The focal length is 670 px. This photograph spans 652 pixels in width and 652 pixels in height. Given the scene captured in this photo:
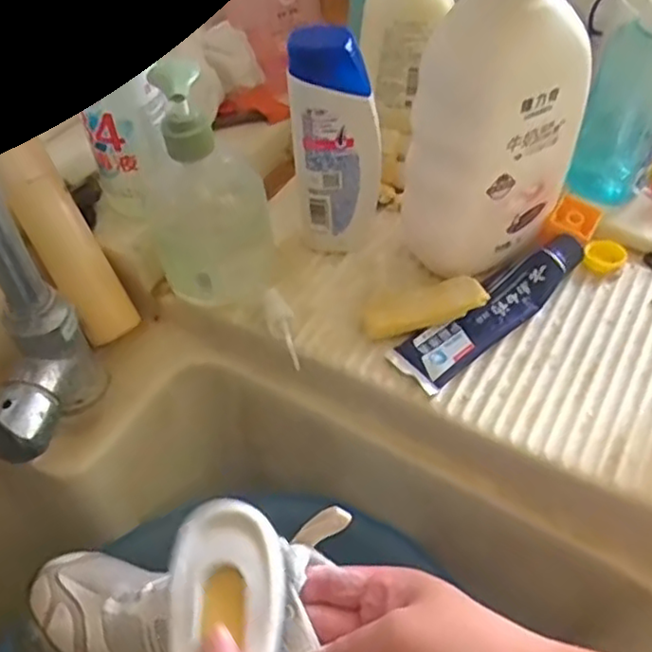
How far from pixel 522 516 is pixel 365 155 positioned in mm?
263

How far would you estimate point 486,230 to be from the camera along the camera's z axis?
1.537 feet

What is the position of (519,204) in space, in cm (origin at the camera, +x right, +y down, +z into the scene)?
(13.2, -8.3, 46.0)

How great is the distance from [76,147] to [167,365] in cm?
19.4

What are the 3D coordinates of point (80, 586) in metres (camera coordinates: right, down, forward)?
(-0.138, 0.146, 0.377)

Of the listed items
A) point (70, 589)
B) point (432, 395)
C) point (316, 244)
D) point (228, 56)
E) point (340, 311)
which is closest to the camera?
point (70, 589)

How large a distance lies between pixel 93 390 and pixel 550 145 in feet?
1.170

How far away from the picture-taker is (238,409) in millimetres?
529

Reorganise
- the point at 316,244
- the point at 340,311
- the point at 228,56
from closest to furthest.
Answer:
the point at 340,311 < the point at 316,244 < the point at 228,56

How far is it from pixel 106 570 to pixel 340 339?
0.205 m

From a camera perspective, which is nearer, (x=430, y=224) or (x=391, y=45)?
(x=430, y=224)

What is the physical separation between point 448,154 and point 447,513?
0.244m

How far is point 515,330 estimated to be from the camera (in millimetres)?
465

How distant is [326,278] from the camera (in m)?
0.508

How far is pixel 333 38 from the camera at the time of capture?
1.354 ft

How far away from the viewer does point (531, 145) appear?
1.400ft

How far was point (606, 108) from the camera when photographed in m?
0.496

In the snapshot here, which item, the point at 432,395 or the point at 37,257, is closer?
the point at 432,395

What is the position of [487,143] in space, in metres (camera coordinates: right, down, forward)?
(0.097, -0.110, 0.406)

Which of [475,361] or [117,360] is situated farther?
[117,360]

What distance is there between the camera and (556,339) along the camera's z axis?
1.513 ft

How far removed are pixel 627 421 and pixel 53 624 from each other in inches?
13.90

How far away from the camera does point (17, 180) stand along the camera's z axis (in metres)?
0.465
